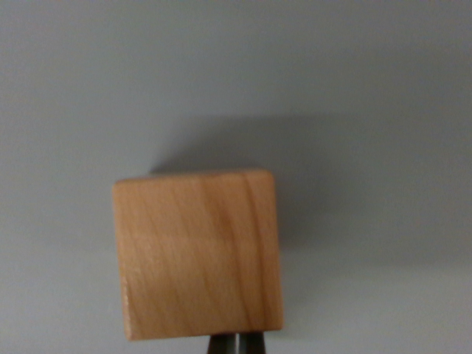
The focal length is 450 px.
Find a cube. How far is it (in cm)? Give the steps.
Position in the image: (197, 254)
Edges: (117, 260), (278, 248)
Size in pixels = √((278 - 117)² + (260 - 248)²) = 161 px
True size ≈ 4.3 cm
Depth = focal length × true size / size in pixels = 450 × 4.3 / 161 = 12.0 cm
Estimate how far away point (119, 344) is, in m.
0.168
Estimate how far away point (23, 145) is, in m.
0.161
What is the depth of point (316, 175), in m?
0.163
